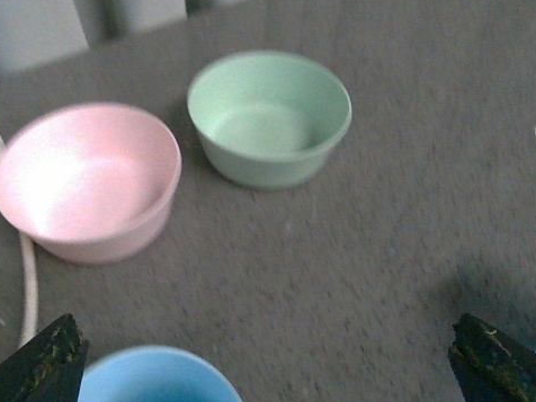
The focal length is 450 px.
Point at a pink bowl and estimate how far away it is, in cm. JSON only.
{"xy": [86, 179], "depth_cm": 34.1}
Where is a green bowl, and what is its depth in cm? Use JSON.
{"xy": [270, 113], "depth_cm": 38.9}
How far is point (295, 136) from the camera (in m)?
0.370
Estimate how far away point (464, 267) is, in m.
0.300
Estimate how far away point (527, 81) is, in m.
0.427
